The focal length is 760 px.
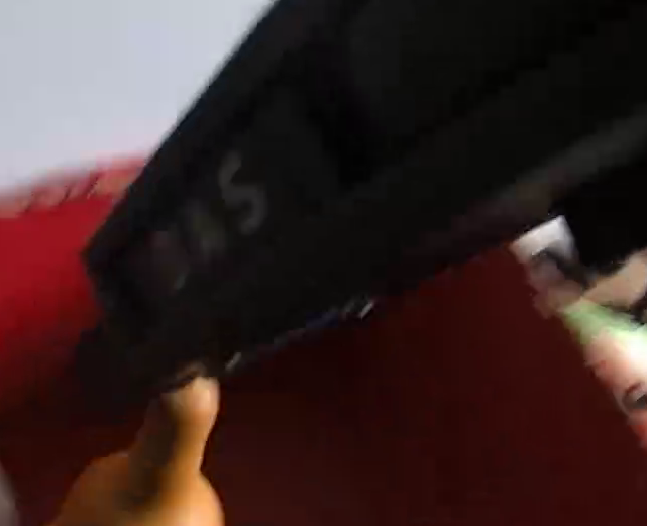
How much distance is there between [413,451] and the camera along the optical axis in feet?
0.850

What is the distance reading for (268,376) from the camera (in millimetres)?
275

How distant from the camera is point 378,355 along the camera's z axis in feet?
0.887

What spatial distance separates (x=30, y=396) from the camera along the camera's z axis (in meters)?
0.256

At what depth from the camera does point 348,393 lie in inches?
10.83

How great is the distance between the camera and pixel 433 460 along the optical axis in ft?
0.833
